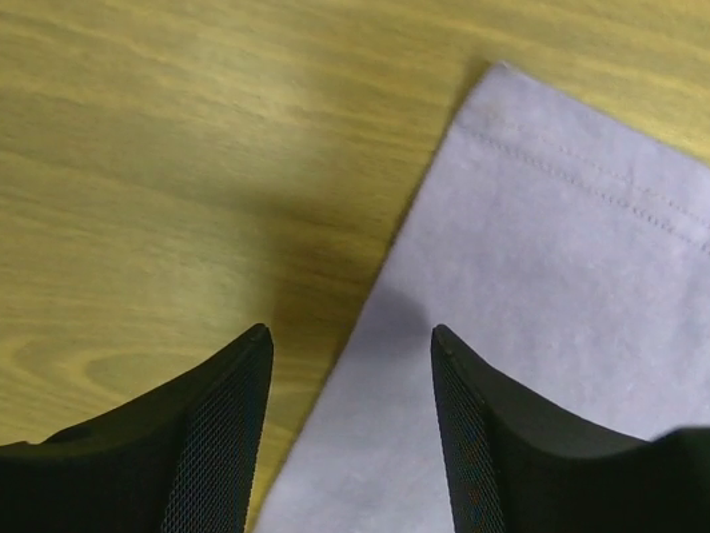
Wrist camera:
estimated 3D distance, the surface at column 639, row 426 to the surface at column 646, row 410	0.6 cm
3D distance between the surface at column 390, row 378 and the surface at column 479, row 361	5.6 cm
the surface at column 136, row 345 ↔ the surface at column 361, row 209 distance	8.0 cm
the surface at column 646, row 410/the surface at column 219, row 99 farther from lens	the surface at column 646, row 410
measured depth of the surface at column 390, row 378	16.3 cm
